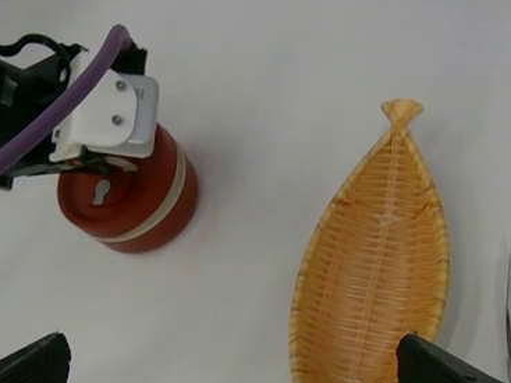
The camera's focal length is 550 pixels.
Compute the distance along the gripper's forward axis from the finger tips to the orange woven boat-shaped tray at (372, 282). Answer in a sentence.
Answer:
For the fingertips to be even with the orange woven boat-shaped tray, the arm must advance 7.2 in.
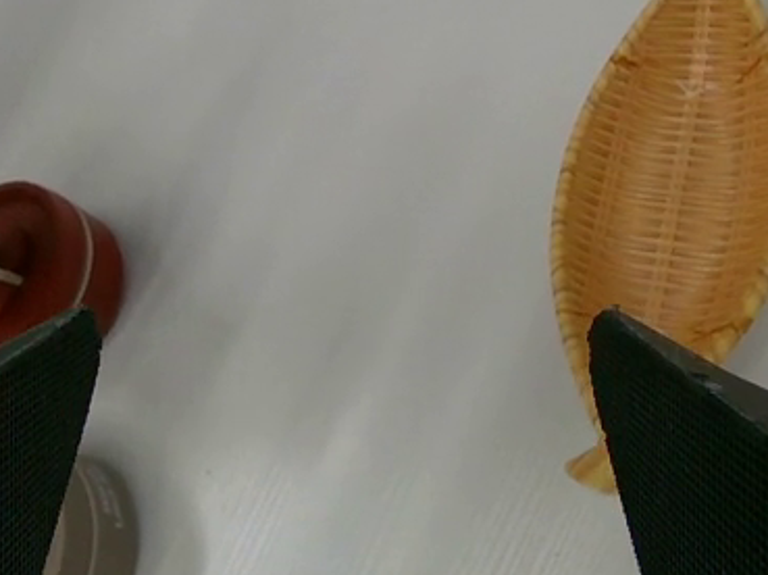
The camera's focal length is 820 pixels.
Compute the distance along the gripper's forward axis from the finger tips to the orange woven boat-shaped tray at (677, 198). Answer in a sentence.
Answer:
For the fingertips to be even with the orange woven boat-shaped tray, the arm must advance 7.2 in.
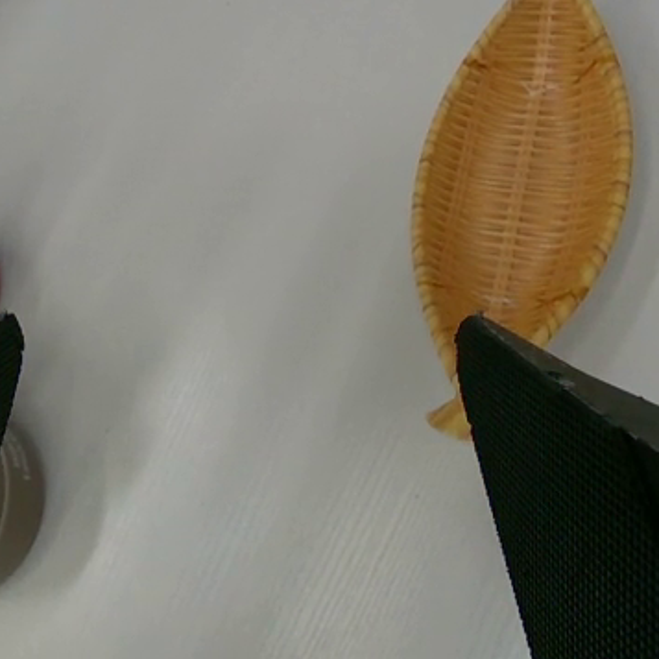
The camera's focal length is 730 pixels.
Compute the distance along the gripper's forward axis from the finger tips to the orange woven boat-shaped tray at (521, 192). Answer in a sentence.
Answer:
For the fingertips to be even with the orange woven boat-shaped tray, the arm must advance 7.6 in.
